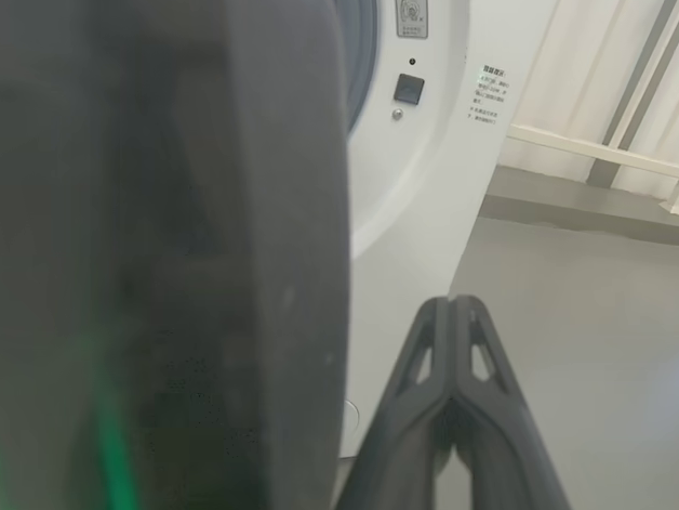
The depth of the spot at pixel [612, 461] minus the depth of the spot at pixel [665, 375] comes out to -19 centimeters.
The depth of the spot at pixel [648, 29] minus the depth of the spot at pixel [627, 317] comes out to 19 centimeters.
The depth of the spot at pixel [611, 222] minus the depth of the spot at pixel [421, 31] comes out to 100 centimeters.
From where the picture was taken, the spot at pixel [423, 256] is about 50 centimeters away.
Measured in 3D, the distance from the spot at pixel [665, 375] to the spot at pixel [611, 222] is 59 centimeters.
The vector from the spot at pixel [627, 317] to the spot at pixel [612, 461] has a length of 43 centimeters.
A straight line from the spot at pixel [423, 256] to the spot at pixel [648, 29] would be 120 centimeters long.
